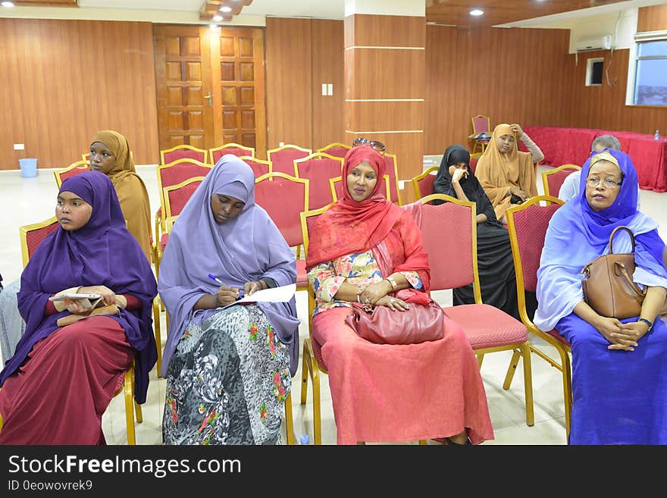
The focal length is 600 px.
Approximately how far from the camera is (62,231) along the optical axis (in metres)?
2.32

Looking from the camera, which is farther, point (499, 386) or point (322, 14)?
point (322, 14)

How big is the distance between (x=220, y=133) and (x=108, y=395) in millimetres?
9845

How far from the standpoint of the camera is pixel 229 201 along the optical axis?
7.84 ft

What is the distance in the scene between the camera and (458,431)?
219 cm

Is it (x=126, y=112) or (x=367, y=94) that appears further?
(x=126, y=112)

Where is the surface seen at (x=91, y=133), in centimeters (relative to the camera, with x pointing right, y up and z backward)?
(-437, 209, -1077)

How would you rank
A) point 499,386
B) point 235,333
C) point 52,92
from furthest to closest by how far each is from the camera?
point 52,92 → point 499,386 → point 235,333

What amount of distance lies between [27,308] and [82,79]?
9.45 m

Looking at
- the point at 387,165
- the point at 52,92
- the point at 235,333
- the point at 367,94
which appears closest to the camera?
the point at 235,333

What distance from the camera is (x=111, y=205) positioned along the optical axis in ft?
7.86

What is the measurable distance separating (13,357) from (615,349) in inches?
85.3

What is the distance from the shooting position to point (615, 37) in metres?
11.9

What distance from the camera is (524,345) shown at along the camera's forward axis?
254 centimetres

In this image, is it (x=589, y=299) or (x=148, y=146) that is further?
(x=148, y=146)

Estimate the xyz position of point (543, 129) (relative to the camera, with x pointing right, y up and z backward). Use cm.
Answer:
(432, 245, -1227)

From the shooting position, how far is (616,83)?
1217 cm

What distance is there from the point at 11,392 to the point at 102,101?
31.8 feet

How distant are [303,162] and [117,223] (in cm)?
242

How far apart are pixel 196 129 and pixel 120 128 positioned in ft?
4.46

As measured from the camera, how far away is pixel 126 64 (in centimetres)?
1060

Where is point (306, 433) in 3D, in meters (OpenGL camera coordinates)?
(-0.11, -0.79, -2.54)

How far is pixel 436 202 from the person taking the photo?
307 cm
